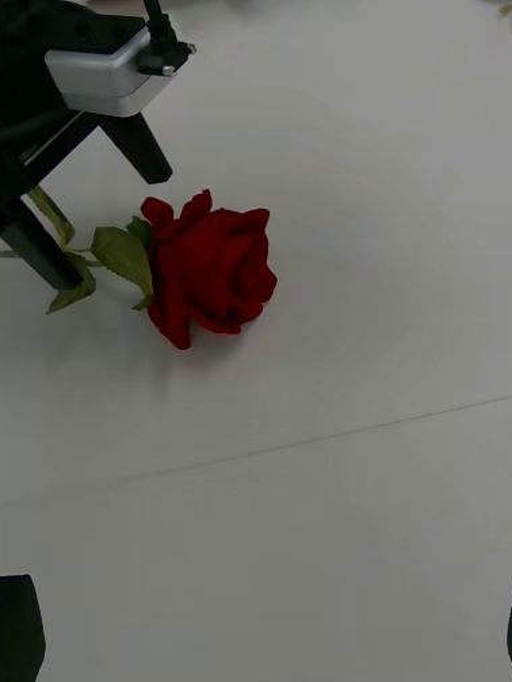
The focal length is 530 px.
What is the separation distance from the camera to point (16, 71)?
23.7 cm

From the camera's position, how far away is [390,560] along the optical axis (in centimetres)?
25.8

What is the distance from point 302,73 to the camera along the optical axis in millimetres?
420

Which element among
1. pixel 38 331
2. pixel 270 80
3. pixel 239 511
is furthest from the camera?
pixel 270 80

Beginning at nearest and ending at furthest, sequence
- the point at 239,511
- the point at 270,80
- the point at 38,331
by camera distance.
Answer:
1. the point at 239,511
2. the point at 38,331
3. the point at 270,80

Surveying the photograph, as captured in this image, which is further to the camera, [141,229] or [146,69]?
[141,229]

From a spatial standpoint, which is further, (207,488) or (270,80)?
(270,80)

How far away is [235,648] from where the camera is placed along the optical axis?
0.830 feet

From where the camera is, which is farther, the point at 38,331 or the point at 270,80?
the point at 270,80

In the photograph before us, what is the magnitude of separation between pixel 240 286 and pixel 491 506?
172 mm

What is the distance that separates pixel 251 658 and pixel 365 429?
4.86 inches

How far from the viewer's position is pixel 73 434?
1.033 feet

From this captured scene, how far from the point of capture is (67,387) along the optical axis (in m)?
0.33

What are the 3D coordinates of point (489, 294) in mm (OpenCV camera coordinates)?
(138, -27, 310)

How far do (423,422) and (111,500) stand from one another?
17.4 cm

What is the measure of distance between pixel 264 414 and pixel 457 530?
0.374 feet

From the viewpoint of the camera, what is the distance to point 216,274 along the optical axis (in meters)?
0.28

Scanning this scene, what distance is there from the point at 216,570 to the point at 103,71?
23.5cm

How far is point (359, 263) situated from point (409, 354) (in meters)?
0.07

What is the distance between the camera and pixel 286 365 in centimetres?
31.2

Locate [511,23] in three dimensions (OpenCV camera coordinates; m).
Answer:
(0.202, -0.251, 0.408)

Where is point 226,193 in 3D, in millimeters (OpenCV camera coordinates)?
(-21, -105, 377)

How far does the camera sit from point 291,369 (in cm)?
31.0
